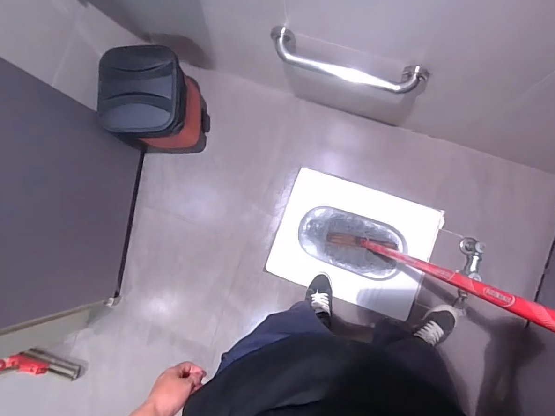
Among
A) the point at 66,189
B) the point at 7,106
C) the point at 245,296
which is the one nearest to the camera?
the point at 7,106

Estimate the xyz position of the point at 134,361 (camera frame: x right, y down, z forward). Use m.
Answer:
(-0.574, 0.615, 1.435)

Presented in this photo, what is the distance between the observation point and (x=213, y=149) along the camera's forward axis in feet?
4.576

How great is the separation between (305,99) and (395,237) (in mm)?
624

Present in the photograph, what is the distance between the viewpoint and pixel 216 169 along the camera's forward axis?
1.387 meters

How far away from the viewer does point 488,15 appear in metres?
0.923

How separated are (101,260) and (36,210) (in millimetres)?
301

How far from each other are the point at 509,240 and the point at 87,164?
1492mm

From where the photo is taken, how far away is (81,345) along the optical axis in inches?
58.95

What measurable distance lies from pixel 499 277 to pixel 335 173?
69.4 centimetres

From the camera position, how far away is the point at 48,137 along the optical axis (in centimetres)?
108.3

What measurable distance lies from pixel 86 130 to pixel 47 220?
0.315 m

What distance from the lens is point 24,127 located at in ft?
3.285

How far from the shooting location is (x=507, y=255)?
1244mm

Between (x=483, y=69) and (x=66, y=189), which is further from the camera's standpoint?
(x=66, y=189)

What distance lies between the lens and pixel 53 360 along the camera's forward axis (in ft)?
4.869

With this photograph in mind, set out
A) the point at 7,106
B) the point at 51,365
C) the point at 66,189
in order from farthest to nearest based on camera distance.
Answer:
the point at 51,365
the point at 66,189
the point at 7,106

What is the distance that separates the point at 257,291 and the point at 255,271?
76 mm

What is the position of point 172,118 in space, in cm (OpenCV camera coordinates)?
(-30.8, -26.2, 105.1)

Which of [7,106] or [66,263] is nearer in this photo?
[7,106]

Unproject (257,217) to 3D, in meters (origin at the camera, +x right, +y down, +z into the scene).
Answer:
(-0.076, 0.038, 1.361)

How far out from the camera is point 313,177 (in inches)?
52.71

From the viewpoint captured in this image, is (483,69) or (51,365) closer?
(483,69)
